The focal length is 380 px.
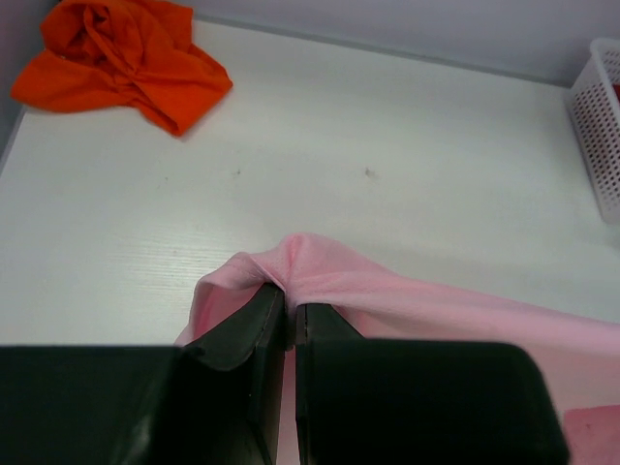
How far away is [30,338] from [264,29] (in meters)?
0.575

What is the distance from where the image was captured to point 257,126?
559 millimetres

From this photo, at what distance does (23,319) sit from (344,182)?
0.424 meters

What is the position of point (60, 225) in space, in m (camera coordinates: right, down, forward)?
(-0.295, -0.016, 0.451)

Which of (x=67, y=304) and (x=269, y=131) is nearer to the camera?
(x=67, y=304)

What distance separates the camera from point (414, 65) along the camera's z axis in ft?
2.211

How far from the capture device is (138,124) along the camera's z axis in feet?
1.718

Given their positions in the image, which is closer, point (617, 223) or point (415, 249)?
point (415, 249)

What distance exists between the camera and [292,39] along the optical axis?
2.109 ft

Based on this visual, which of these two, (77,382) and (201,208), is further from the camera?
(201,208)

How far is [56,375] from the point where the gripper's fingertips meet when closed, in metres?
0.118

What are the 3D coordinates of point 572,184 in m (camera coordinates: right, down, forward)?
(0.450, -0.091, 0.632)

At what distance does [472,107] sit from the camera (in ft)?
2.164

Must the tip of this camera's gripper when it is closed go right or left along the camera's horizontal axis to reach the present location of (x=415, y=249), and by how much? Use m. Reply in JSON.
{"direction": "right", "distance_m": 0.158}

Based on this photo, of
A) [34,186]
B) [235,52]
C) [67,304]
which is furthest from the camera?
[235,52]

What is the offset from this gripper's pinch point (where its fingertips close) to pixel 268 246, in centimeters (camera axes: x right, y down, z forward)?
(-4.2, -0.6, 34.0)

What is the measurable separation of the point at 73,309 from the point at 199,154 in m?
0.248

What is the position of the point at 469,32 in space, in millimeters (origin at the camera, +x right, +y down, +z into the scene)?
(292, -367, 668)

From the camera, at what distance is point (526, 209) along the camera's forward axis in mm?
593

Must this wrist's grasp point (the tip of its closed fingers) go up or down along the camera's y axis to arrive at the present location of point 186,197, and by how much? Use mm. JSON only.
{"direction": "up", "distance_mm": 71}

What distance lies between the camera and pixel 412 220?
1.790ft

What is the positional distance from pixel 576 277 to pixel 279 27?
0.630m

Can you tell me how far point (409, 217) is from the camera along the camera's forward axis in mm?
547

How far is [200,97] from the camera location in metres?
0.526

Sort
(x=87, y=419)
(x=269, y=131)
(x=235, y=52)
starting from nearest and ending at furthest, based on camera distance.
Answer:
(x=87, y=419)
(x=269, y=131)
(x=235, y=52)

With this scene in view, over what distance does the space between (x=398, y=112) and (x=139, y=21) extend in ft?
1.351

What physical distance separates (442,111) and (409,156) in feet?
0.406
